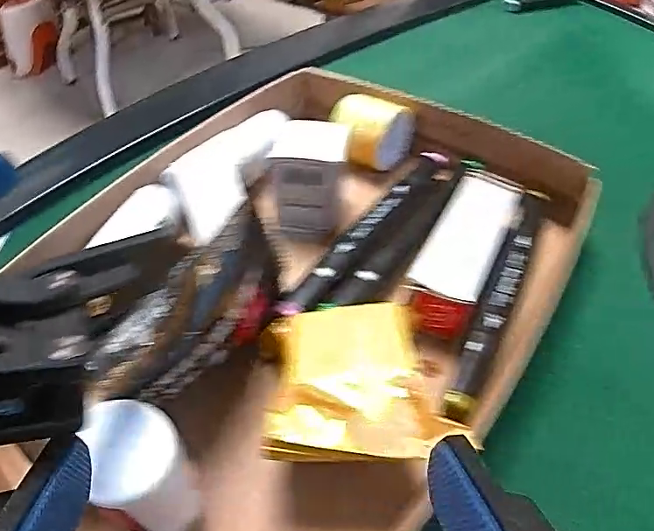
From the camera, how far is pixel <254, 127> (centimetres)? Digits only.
27.9
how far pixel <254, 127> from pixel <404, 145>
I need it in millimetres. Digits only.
88
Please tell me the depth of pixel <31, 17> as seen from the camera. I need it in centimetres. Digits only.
202.8
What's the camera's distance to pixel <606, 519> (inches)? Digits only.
6.5
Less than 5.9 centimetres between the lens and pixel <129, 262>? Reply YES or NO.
NO
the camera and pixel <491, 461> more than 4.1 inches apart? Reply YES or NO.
YES
